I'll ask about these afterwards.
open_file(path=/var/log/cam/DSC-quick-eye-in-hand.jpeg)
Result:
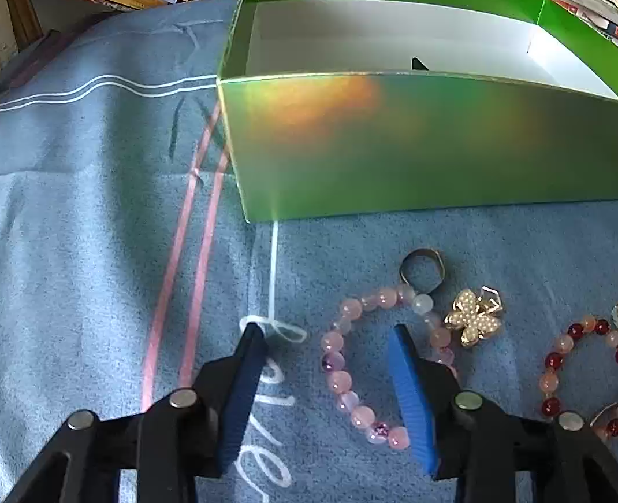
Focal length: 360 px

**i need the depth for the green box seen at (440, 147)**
12.9 cm

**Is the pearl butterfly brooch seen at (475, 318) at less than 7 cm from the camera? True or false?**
false

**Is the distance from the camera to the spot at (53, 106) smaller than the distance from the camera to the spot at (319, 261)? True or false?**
false

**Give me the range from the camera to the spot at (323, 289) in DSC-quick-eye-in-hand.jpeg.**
14.4 cm

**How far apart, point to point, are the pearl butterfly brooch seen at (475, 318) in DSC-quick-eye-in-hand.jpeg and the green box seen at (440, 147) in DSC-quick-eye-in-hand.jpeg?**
7.0 cm

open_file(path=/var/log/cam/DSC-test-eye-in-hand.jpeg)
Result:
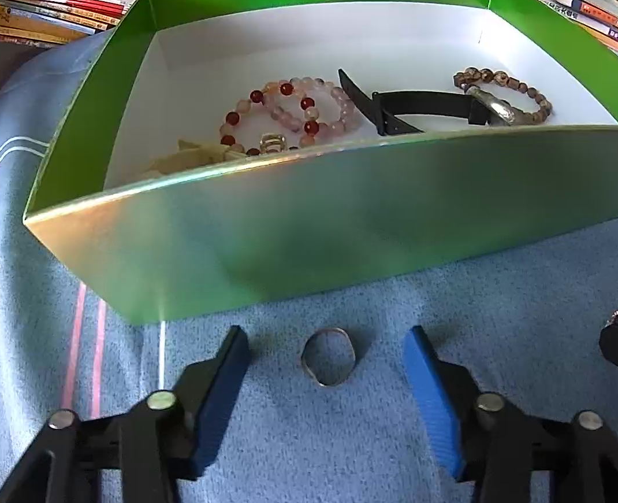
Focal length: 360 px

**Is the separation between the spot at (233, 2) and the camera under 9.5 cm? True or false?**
false

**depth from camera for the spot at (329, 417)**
11.6 cm

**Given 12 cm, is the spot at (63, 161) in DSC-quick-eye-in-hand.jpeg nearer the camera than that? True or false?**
false

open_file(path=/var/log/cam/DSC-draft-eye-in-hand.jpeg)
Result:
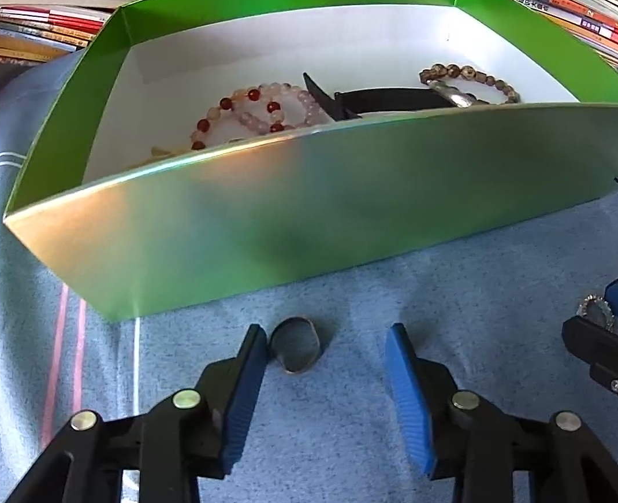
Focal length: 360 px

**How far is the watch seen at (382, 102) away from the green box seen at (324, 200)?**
11.6 cm

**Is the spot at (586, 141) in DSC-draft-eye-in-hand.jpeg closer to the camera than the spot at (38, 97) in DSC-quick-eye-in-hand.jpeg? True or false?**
true

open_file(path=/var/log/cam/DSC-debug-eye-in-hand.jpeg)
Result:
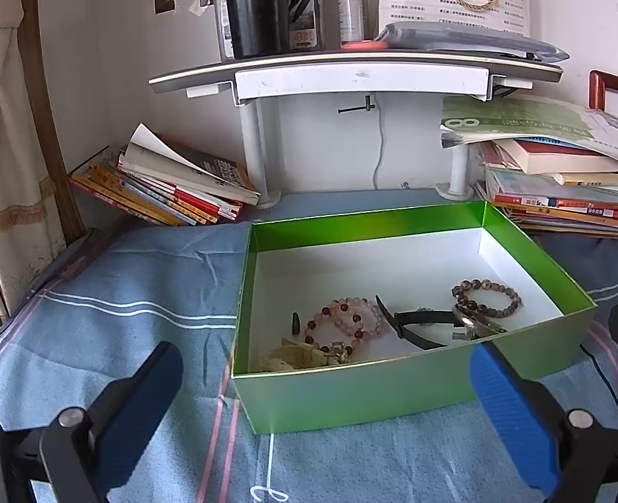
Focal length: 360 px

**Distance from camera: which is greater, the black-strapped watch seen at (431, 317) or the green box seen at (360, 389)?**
the black-strapped watch

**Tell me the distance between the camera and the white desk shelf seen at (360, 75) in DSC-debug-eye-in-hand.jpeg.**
30.1 cm

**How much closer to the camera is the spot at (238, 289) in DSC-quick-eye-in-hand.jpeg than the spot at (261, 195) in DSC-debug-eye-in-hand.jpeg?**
46.3 cm

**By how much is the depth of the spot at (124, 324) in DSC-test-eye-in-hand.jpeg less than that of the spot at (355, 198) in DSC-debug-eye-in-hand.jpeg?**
49.1 cm

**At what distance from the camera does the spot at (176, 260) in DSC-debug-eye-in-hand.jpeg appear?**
47.3 cm

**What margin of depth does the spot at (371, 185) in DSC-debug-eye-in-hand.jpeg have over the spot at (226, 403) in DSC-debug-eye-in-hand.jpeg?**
39.8 cm

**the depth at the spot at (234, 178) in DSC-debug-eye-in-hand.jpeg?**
57.1 cm

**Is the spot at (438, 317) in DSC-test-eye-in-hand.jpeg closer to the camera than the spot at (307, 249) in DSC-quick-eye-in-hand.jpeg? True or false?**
true

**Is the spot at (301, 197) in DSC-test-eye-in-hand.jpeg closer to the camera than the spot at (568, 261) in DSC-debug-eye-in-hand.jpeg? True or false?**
true

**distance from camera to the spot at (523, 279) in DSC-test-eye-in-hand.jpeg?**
14.0 cm

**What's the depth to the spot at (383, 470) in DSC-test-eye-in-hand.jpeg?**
10.4 cm

